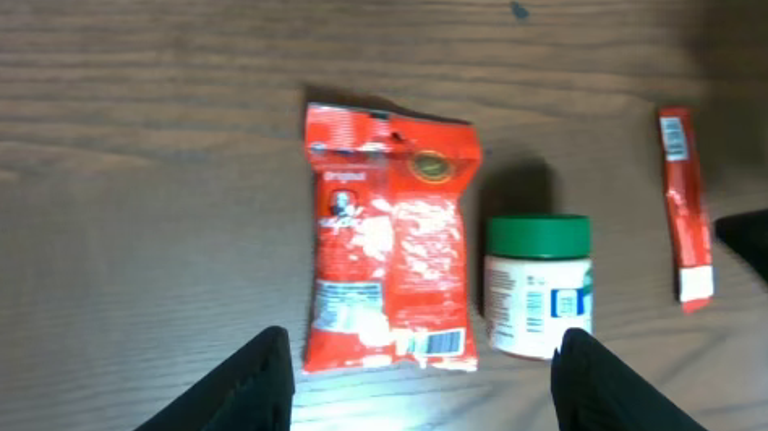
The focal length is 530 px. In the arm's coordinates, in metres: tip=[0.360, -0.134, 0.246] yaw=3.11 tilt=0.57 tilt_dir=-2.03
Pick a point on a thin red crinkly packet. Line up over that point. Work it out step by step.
Thin red crinkly packet: pixel (394, 162)
Where the gripper would land: (318, 247)
Offset right in the image: about 0.045 m
Offset up in the image: about 0.052 m
Image right, in the arm's axes = (cos(yaw), sin(yaw)) = (cos(3.11), sin(3.11)) = (-1.000, 0.032)
Image up, in the arm's axes = (-sin(yaw), cos(yaw)) = (-0.032, -1.000)
Move = offset right * image right + offset up * image up = 0.045 * (-1.000, 0.032) + 0.052 * (-0.032, -1.000) = (-0.047, -0.051) m
Target = tip + move = (0.360, -0.134) + (-0.047, -0.051) = (0.313, -0.185) m
Length of the move = sqrt((-0.047)^2 + (-0.051)^2) = 0.069 m
Lined up before the move (within 0.02 m)? 0.069 >= 0.02, so no
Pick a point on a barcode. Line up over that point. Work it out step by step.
Barcode: pixel (676, 146)
Where the gripper would land: (318, 247)
Offset right in the image: about 0.272 m
Offset up in the image: about 0.072 m
Image right, in the arm's axes = (cos(yaw), sin(yaw)) = (cos(3.11), sin(3.11)) = (-1.000, 0.032)
Image up, in the arm's axes = (-sin(yaw), cos(yaw)) = (-0.032, -1.000)
Move = offset right * image right + offset up * image up = 0.272 * (-1.000, 0.032) + 0.072 * (-0.032, -1.000) = (-0.274, -0.063) m
Target = tip + move = (0.360, -0.134) + (-0.274, -0.063) = (0.086, -0.197) m
Length of the move = sqrt((-0.274)^2 + (-0.063)^2) = 0.281 m
Lined up before the move (within 0.02 m)? 0.281 >= 0.02, so no
